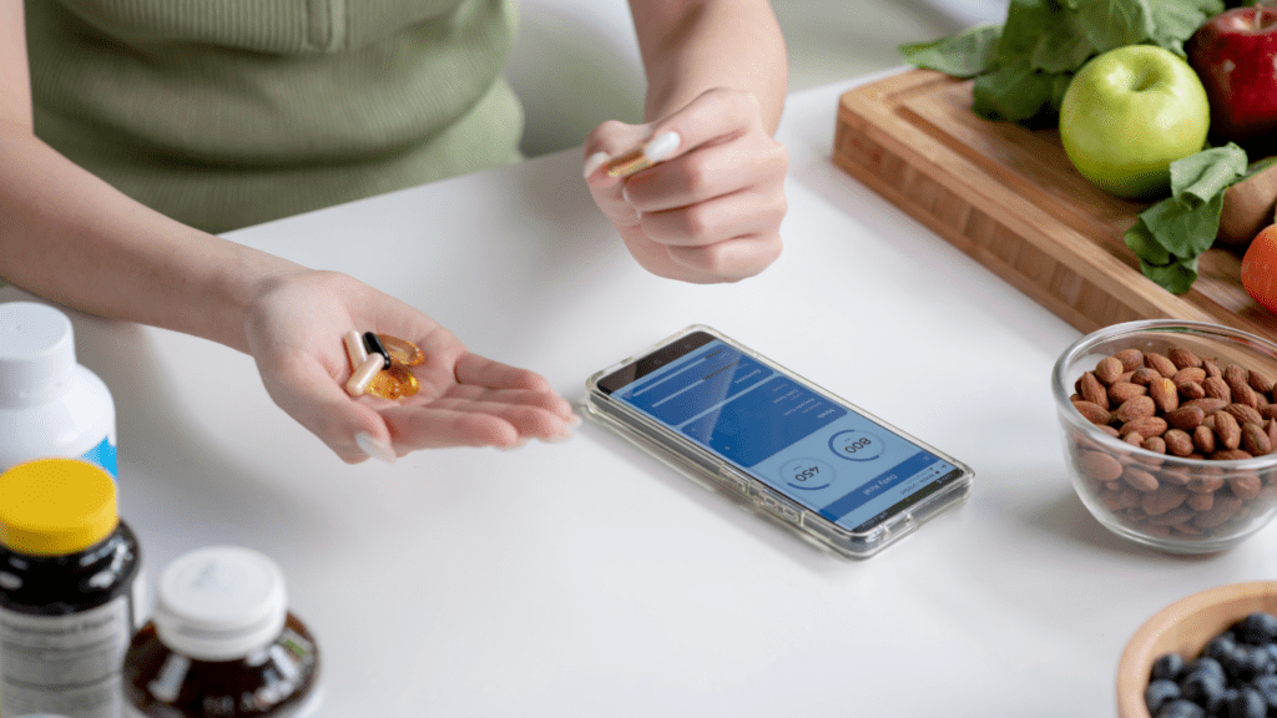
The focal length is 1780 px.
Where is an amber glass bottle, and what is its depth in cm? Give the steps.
Location: (222, 645)
Opposite edges: (127, 650), (314, 642)
Size in the image = √((314 − 127)² + (650 − 642)²) = 187 px
Real size ≈ 5.7 cm
Depth = focal length × real size / size in the image = 1780 × 5.7 / 187 = 54.3 cm
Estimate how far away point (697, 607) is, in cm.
73.1
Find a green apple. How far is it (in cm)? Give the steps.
Location: (1132, 119)
Opposite edges: (1088, 180), (1179, 57)
Size in the image = √((1179 − 1088)² + (180 − 57)²) = 153 px
Real size ≈ 8.1 cm
Depth = focal length × real size / size in the image = 1780 × 8.1 / 153 = 94.2 cm
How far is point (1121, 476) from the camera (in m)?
0.75
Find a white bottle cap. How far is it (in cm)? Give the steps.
Location: (220, 603)
Opposite edges: (154, 617), (283, 591)
Size in the image = √((283 − 154)² + (617 − 591)²) = 132 px
Real size ≈ 4.0 cm
Depth = focal length × real size / size in the image = 1780 × 4.0 / 132 = 53.9 cm
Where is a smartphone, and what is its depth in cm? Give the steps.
Location: (777, 444)
Opposite edges: (600, 370), (957, 505)
Size in the image = √((957 − 600)² + (505 − 370)²) = 382 px
Real size ≈ 17.1 cm
Depth = focal length × real size / size in the image = 1780 × 17.1 / 382 = 79.7 cm
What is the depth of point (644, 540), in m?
0.76
